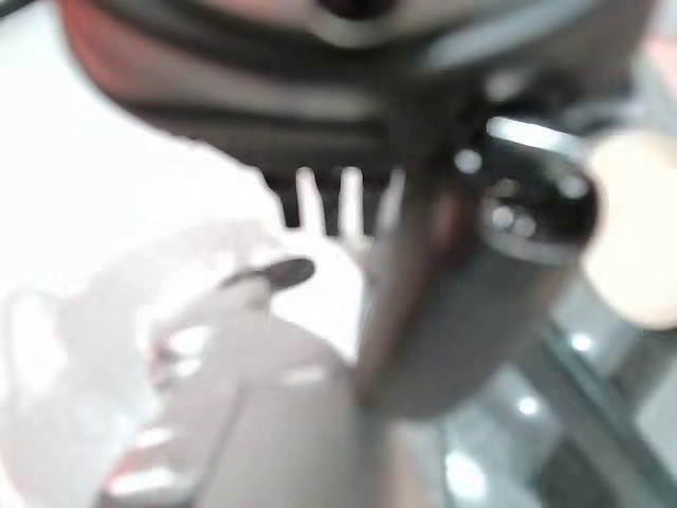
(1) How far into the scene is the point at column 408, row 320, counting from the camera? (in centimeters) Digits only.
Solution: 6.7
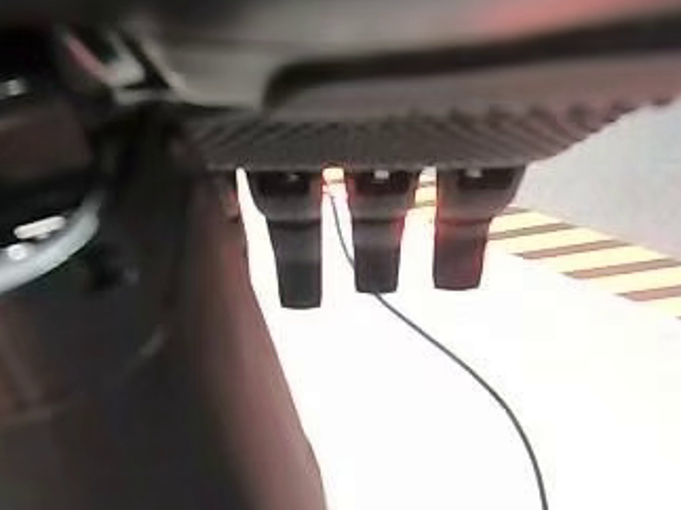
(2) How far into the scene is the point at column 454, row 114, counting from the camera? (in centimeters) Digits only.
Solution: 6.4
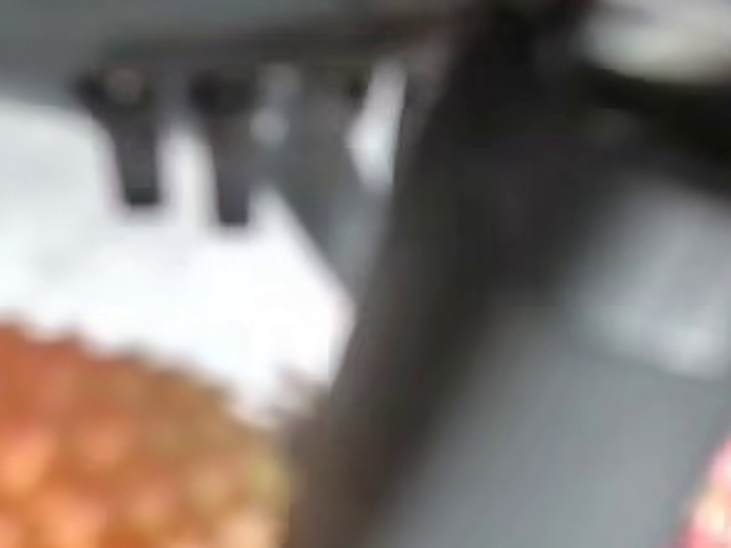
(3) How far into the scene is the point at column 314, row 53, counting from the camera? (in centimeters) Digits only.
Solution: 7.3
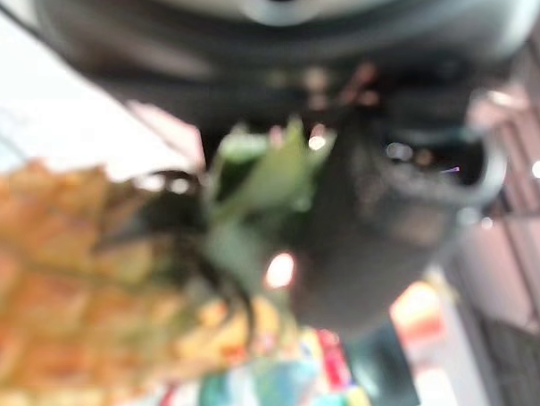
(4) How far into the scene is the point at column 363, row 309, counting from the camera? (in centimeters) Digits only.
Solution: 7.2
